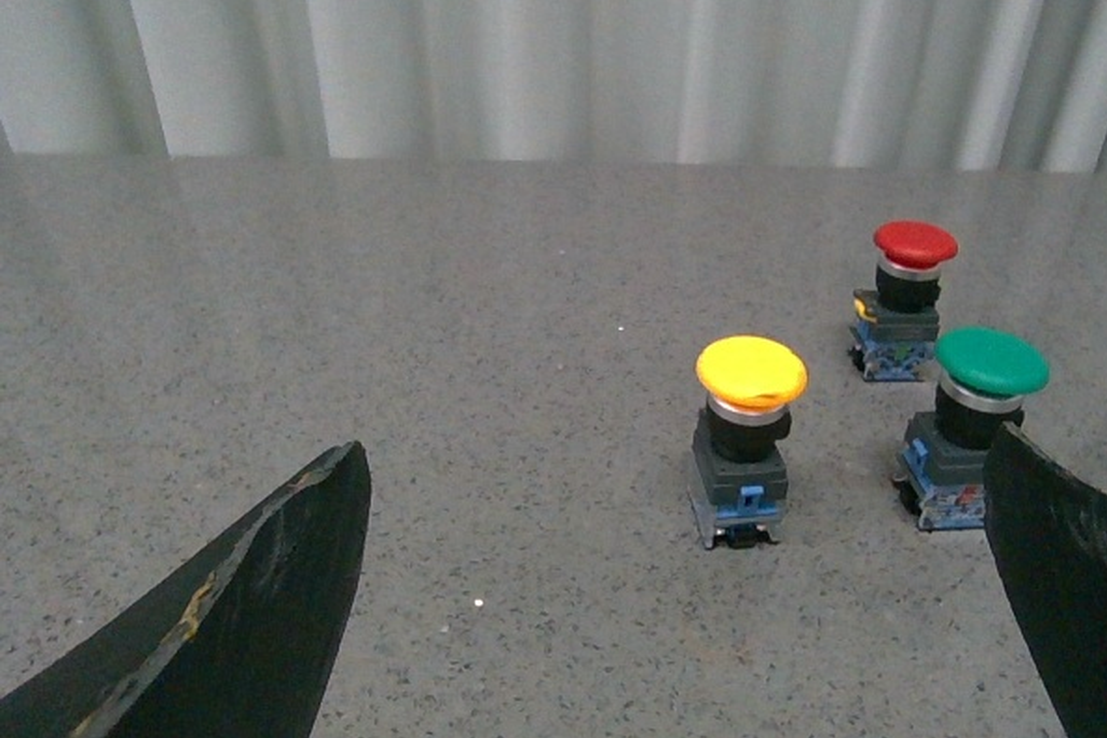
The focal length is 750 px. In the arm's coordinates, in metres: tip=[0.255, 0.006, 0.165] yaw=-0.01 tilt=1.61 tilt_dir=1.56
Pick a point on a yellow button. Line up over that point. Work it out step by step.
Yellow button: pixel (748, 371)
Going straight down, the gripper lands: below the image
Error right in the image ~ 0.045 m
Error up in the image ~ 0.134 m
Image right, in the arm's axes = (cos(yaw), sin(yaw)) = (cos(-0.01), sin(-0.01)) = (1.000, -0.010)
Image up, in the arm's axes = (-sin(yaw), cos(yaw)) = (0.010, 1.000)
Move = error right * image right + error up * image up = 0.045 * (1.000, -0.010) + 0.134 * (0.010, 1.000) = (0.046, 0.134) m
Goal = tip + move = (0.255, 0.006) + (0.046, 0.134) = (0.301, 0.140) m
Length of the move = sqrt(0.046**2 + 0.134**2) = 0.142 m
Already lined up (within 0.02 m)? 0.142 >= 0.02, so no
